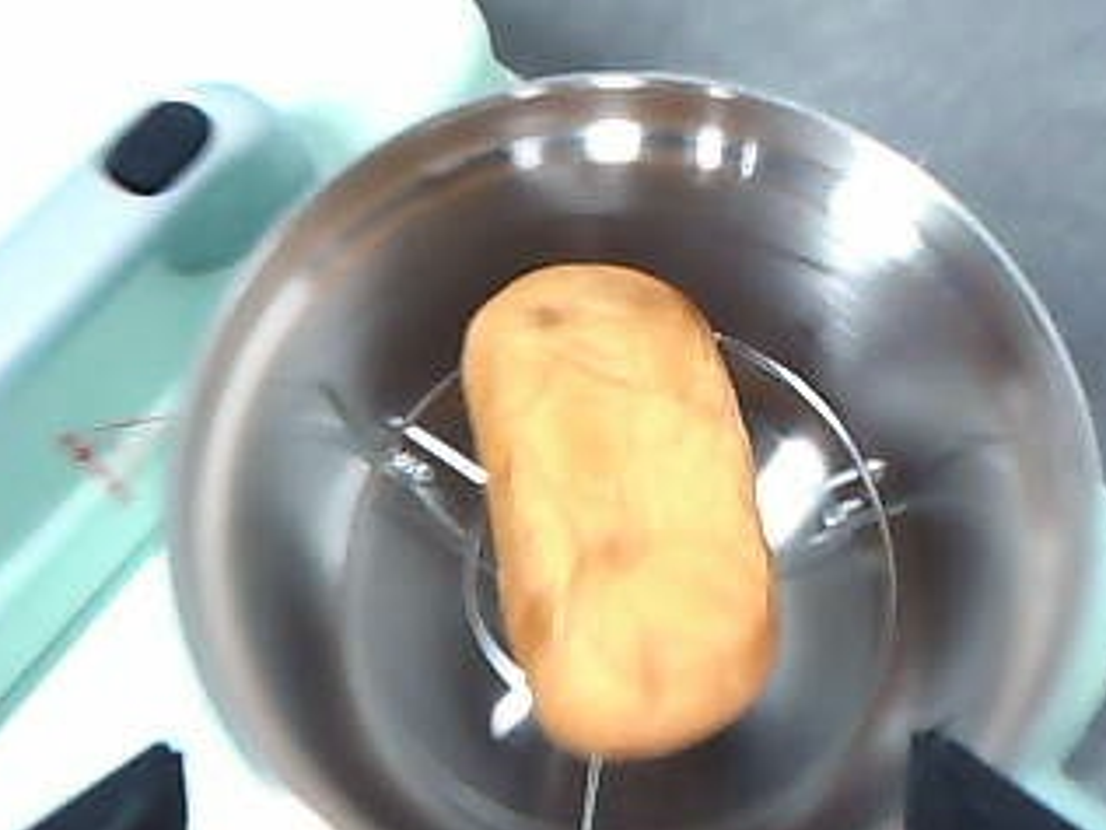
[request] Could a parallel gripper set to 2 centimetres close around the potato? (yes/no)
[reply] no
[request] What's the camera's distance to the potato? In centimetres, please. Write numbers in words.
[reply] twenty-seven centimetres
[request] What is the real-world size of the potato at its longest? In centimetres, please. Write numbers in words.
[reply] nine centimetres
